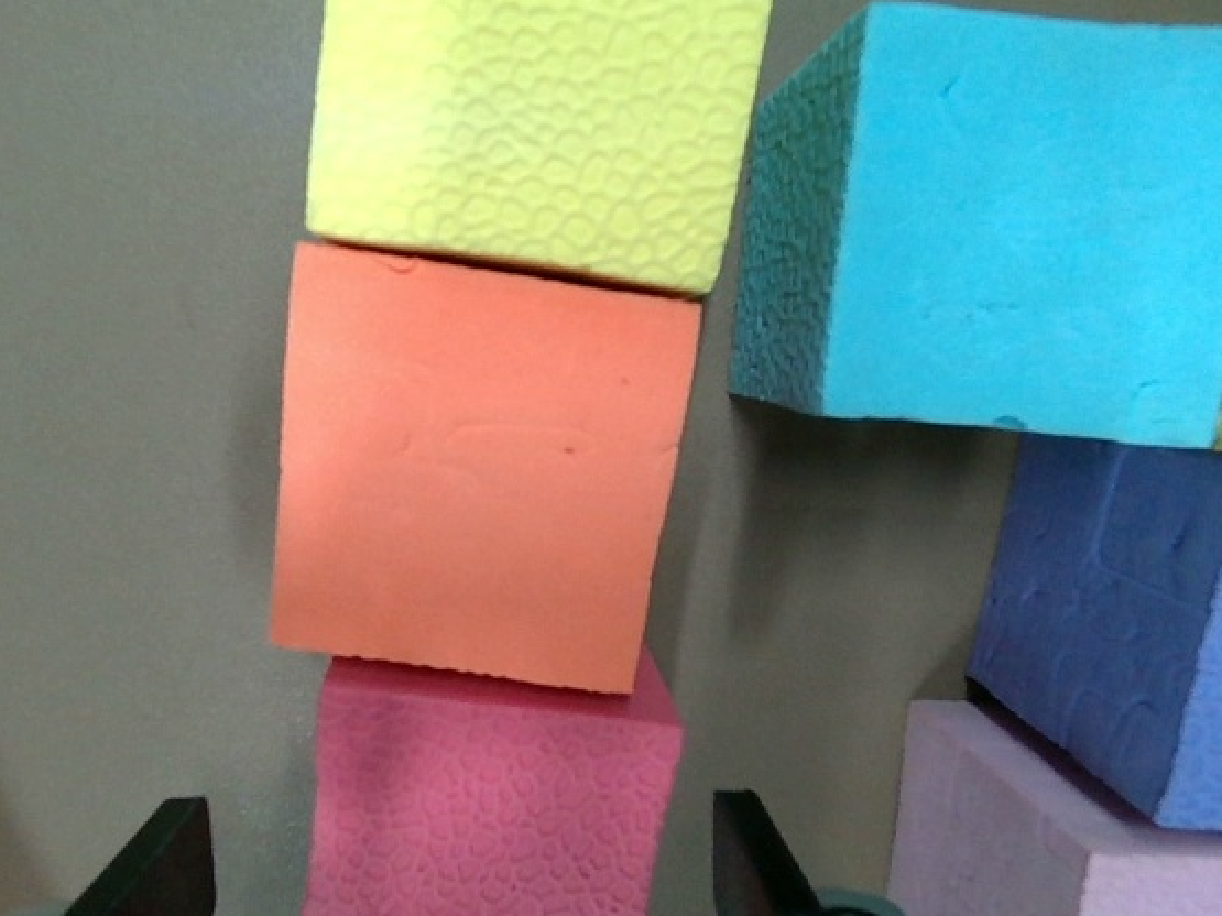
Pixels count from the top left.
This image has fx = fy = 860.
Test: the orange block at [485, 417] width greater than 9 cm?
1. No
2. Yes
1.
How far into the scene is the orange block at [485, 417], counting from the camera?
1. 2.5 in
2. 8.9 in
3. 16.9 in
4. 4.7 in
4.
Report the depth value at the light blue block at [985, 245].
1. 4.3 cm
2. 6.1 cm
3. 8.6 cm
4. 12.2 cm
4.
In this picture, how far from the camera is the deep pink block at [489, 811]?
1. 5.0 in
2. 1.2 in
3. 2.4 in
1.
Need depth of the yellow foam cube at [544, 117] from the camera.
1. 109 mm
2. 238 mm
1.
